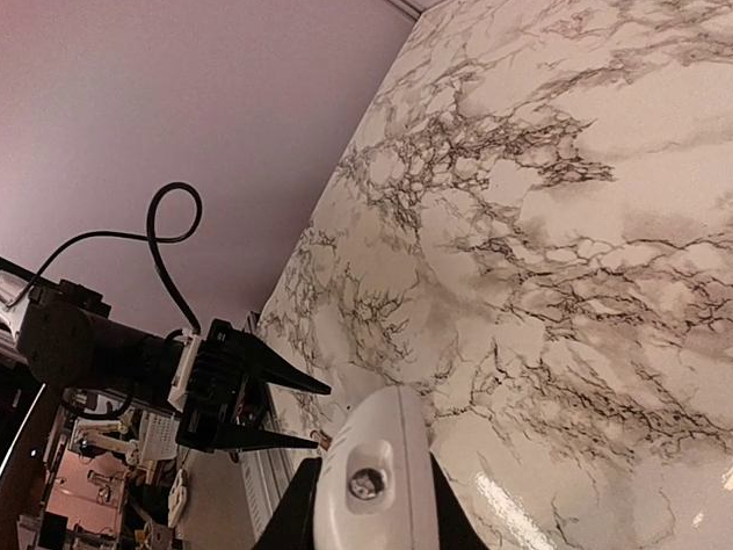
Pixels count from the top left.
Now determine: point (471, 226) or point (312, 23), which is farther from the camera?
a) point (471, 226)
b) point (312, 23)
b)
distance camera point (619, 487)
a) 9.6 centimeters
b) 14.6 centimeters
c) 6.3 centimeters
b)
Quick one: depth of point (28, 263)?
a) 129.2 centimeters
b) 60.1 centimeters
b)
